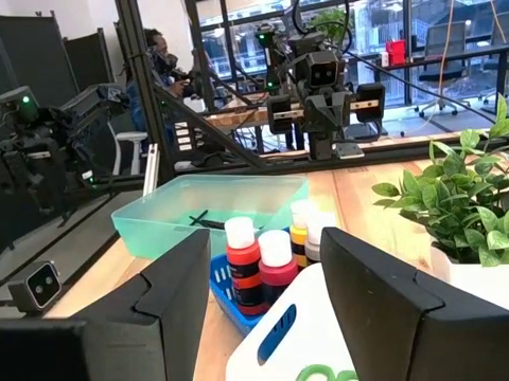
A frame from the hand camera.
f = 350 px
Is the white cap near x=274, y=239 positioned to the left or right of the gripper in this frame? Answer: Right
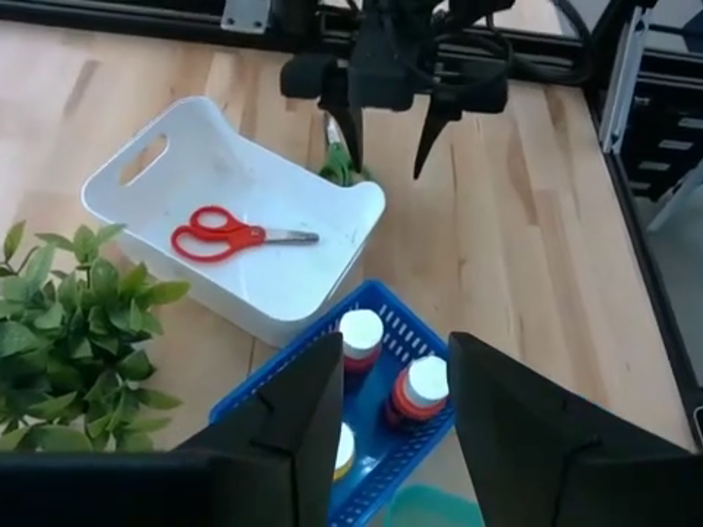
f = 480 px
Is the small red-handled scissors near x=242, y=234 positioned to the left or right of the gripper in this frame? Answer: Left
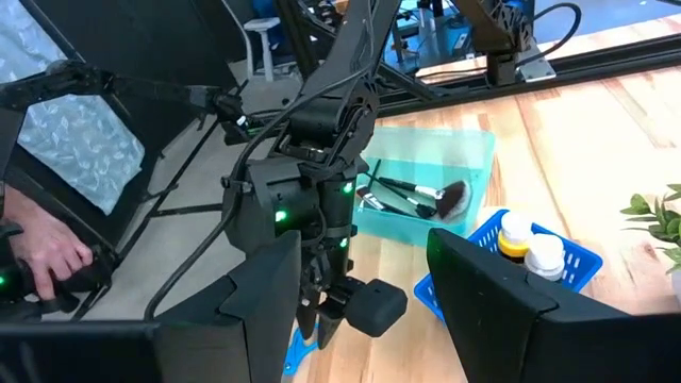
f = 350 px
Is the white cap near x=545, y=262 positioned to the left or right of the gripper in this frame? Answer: Right
